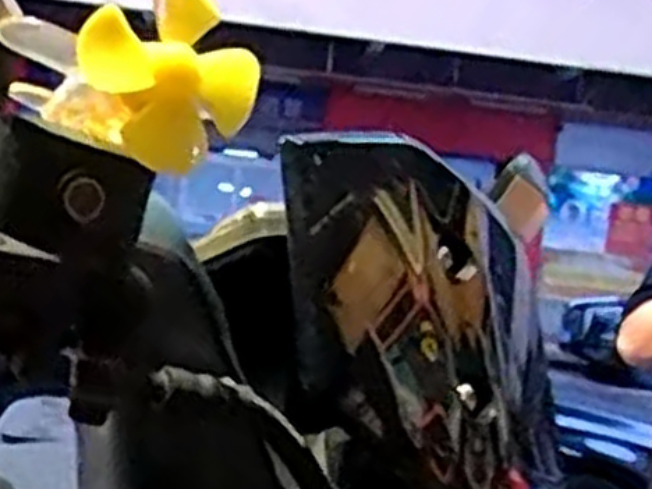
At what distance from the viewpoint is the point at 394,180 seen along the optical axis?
403 millimetres

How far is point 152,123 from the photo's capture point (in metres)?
0.297

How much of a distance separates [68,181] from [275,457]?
13.4 cm

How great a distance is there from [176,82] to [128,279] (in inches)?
2.64

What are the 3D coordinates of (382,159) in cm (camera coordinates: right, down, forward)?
(2.1, -3.2, 40.0)

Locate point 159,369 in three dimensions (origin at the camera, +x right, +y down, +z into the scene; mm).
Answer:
(-53, 40, 339)

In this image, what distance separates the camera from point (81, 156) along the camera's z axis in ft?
0.992

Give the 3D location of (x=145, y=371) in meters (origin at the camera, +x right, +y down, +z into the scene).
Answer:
(-0.057, 0.040, 0.336)

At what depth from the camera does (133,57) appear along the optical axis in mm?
286

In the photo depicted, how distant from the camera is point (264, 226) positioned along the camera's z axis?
404 millimetres

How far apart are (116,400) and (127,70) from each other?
0.350 feet

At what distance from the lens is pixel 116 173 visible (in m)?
0.308

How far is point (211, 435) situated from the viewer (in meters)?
0.372

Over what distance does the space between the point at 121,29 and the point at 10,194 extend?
5.5 cm

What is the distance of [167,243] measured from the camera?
35.5cm

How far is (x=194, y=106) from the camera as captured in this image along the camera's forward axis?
11.56 inches
